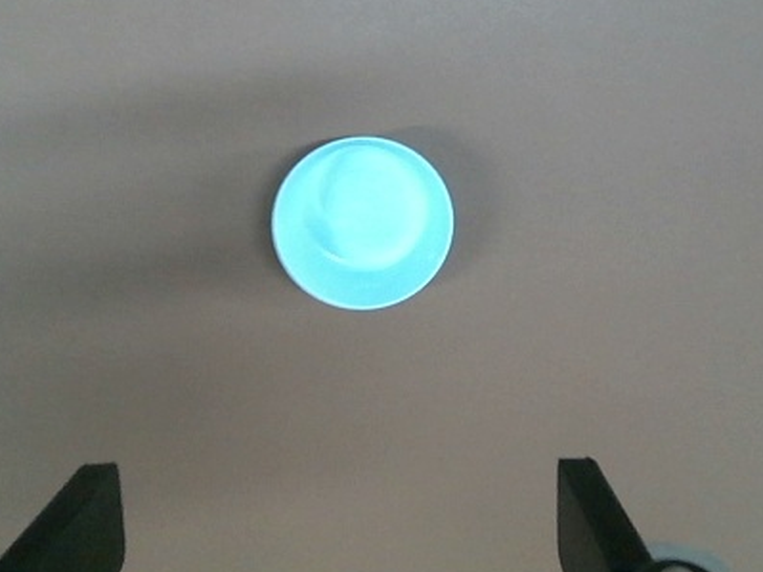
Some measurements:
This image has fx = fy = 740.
Prompt: Tell me if the blue bowl is wider than 9 centimeters.
Response: yes

Prompt: I want to know how far the blue bowl is from the camera. Answer in centimeters.
Response: around 53.4 centimeters

